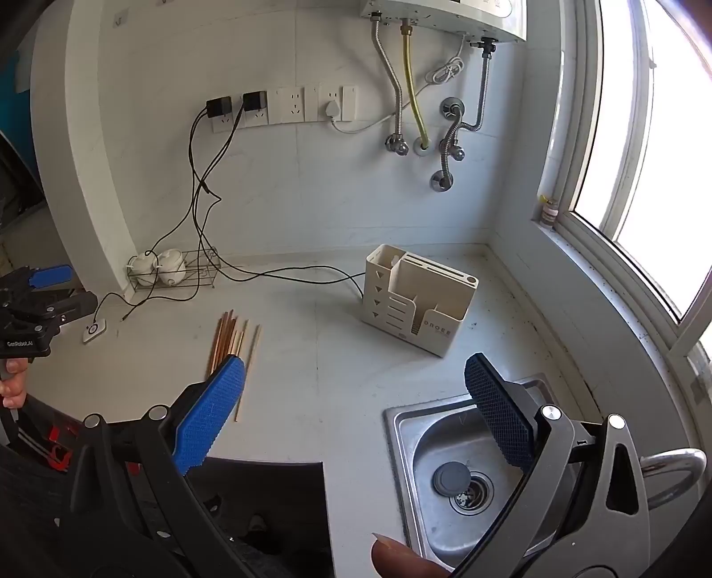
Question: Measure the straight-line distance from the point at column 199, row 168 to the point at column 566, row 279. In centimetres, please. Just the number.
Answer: 94.0

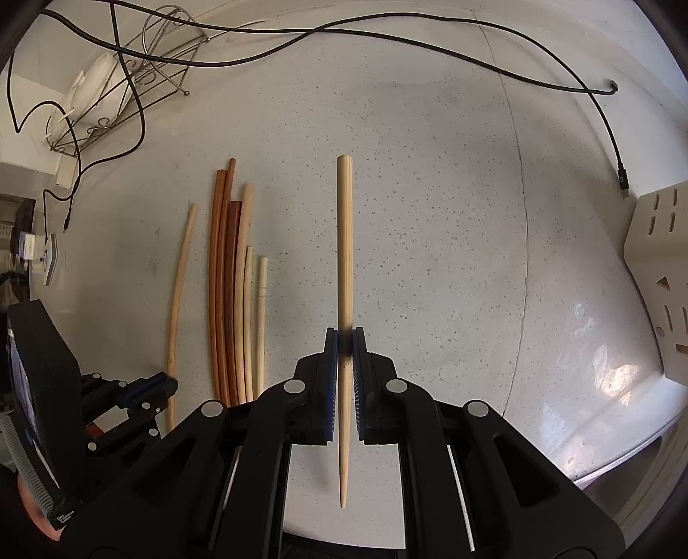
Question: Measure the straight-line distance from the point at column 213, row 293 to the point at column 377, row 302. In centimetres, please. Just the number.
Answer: 11.6

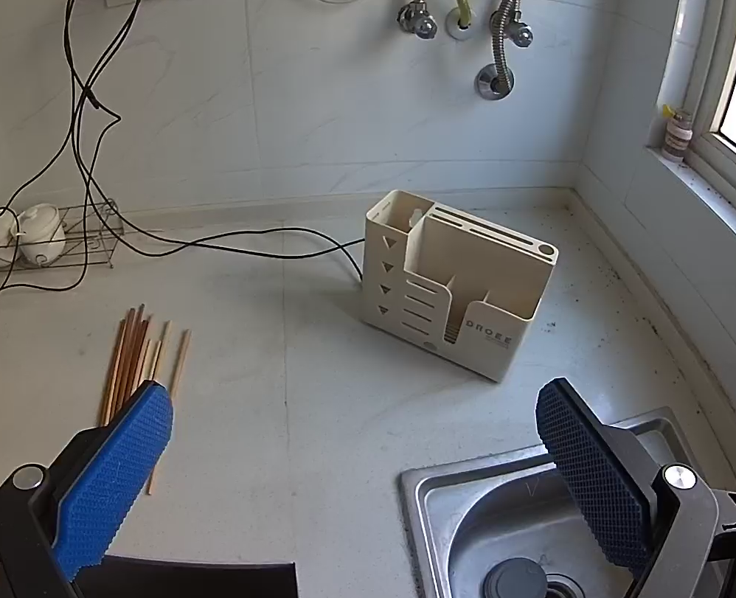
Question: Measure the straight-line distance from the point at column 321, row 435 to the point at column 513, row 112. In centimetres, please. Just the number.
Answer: 58.5

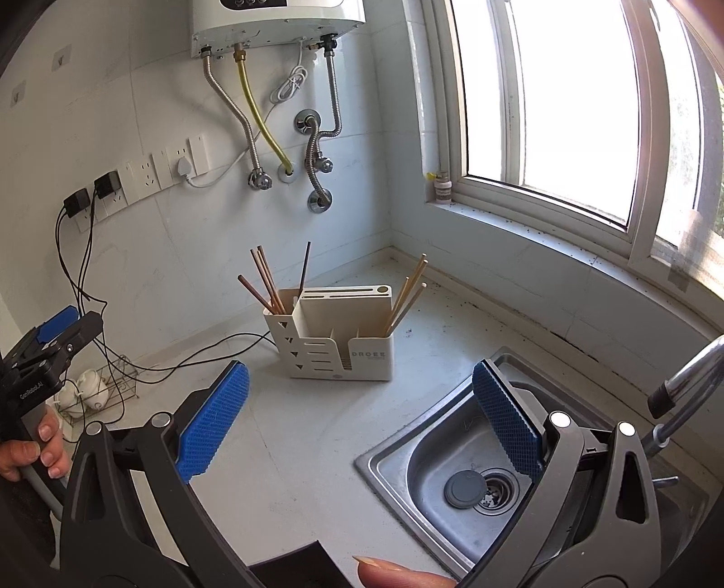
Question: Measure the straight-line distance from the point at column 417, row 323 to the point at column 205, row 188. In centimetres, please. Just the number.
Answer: 56.7

